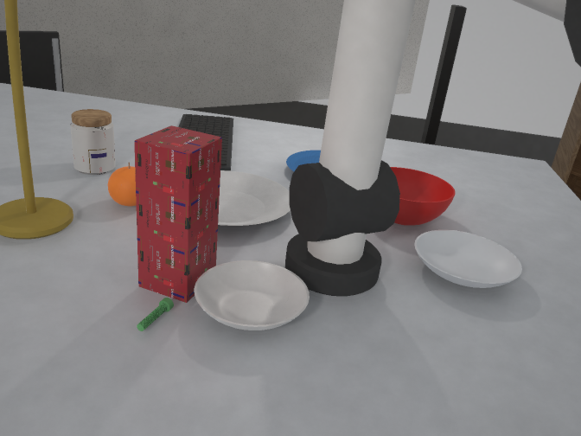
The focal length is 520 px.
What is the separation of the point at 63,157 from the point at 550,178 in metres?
1.07

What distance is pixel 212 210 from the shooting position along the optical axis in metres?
0.64

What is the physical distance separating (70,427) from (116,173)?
18.19 inches

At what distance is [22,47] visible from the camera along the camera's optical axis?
2.41 m

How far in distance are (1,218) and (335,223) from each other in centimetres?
48.3

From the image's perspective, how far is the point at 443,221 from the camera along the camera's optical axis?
939 millimetres

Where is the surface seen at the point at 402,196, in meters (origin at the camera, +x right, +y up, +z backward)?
(0.211, 0.040, -0.982)

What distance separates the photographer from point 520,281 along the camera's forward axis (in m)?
0.78

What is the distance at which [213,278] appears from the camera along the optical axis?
66.4 centimetres

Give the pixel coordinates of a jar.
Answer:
(92, 141)

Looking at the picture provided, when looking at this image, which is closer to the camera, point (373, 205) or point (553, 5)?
point (553, 5)

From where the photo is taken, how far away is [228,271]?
2.233 feet

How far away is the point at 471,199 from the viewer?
105.1cm

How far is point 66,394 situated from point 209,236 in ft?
0.80

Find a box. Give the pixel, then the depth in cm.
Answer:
(176,208), 59.2 cm

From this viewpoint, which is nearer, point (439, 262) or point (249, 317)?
point (249, 317)

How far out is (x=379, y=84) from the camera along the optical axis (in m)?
0.59

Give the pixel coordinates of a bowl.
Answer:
(252, 294)

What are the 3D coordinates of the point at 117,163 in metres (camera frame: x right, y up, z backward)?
(-0.343, 0.109, -1.028)

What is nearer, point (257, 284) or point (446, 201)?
point (257, 284)
